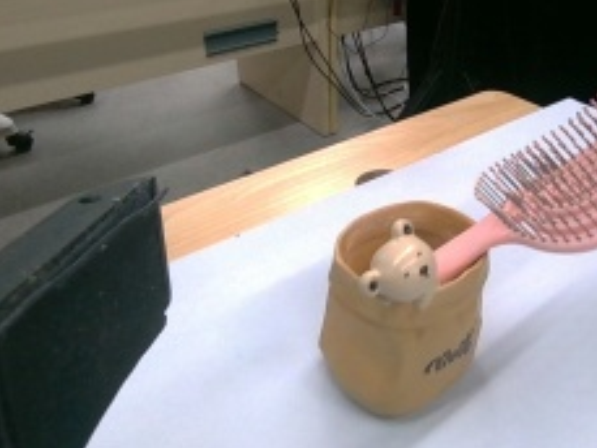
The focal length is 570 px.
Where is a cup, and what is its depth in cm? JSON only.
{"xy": [402, 329], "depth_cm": 24.7}
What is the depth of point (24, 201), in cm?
147.9
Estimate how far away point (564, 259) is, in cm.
38.9
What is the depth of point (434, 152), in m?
0.546
